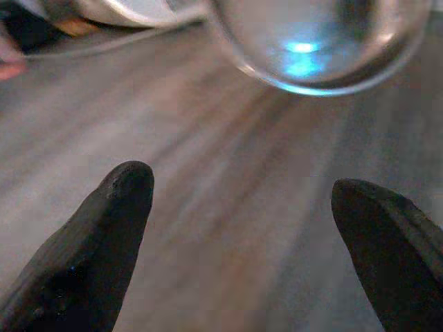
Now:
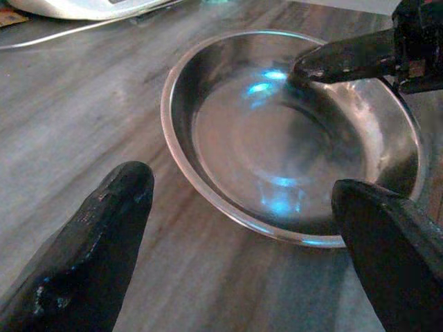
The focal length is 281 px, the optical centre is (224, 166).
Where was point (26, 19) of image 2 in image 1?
[97, 28]
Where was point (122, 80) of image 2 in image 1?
[179, 83]
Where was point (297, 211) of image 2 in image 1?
hidden
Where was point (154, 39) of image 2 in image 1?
[208, 45]
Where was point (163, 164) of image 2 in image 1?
[216, 161]
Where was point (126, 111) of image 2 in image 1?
[182, 111]
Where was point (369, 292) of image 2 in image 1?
on the gripper
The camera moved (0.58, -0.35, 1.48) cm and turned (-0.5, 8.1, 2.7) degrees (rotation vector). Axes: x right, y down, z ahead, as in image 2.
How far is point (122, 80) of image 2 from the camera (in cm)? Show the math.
Match in image 1: (179, 83)
Lens distortion: small
Corrected for the turn = (179, 83) rotated by (0.5, -8.1, -2.7) degrees = (133, 81)
Parallax in x = 133 - 122 = 11 px
Pixels from centre = 133 - 224 = -91 px
Depth = (focal length * move right - pixels from centre * move ahead) / parallax = (281 * 0.58 - (-91) * 1.48) / 11 = (162.98 - (-134.68)) / 11 = 297.66 / 11 = 27.1 cm
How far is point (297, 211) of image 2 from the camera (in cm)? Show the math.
Match in image 1: hidden, so can't triangulate
Depth by eye ~ 15.7 cm
